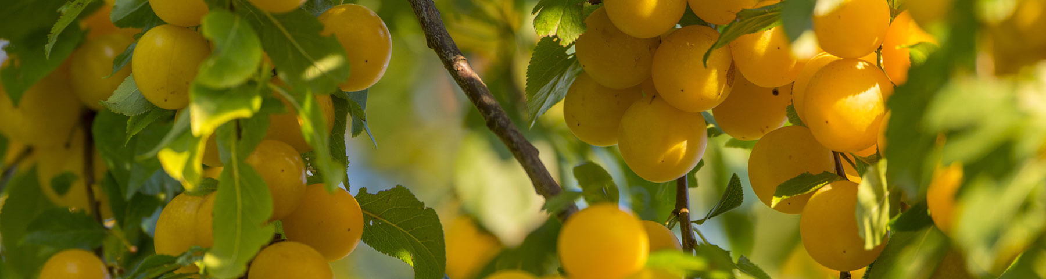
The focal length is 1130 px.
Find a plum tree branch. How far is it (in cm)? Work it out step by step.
Location: (684, 214)
Endpoints: (679, 178), (690, 252)
Apparent size = √((690 - 679)² + (252 - 178)²) = 75 px
Physical size ≈ 2.6 cm
Distance = focal length × physical size / apparent size = 1130 × 2.6 / 75 = 39.2 cm
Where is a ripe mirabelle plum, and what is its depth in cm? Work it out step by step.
Location: (846, 104)
Endpoints: (833, 149), (860, 61)
Apparent size = √((860 - 833)² + (149 - 61)²) = 92 px
Physical size ≈ 2.8 cm
Distance = focal length × physical size / apparent size = 1130 × 2.8 / 92 = 34.4 cm
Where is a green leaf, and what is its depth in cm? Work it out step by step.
Location: (316, 137)
Endpoints: (298, 95), (337, 186)
Apparent size = √((337 - 298)² + (186 - 95)²) = 99 px
Physical size ≈ 2.5 cm
Distance = focal length × physical size / apparent size = 1130 × 2.5 / 99 = 28.5 cm
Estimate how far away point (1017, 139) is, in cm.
24.5
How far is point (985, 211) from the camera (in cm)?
24.9
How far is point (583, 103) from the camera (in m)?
0.404
